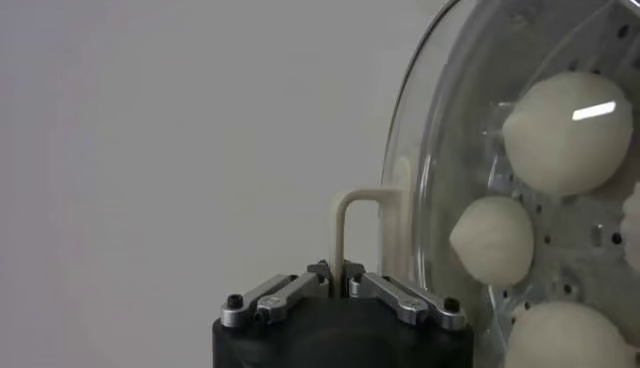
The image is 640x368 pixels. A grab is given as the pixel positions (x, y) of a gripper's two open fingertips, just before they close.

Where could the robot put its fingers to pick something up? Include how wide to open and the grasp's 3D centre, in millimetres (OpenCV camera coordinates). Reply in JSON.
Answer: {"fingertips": [[537, 196], [570, 67]], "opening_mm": 89, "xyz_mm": [160, -34, 225]}

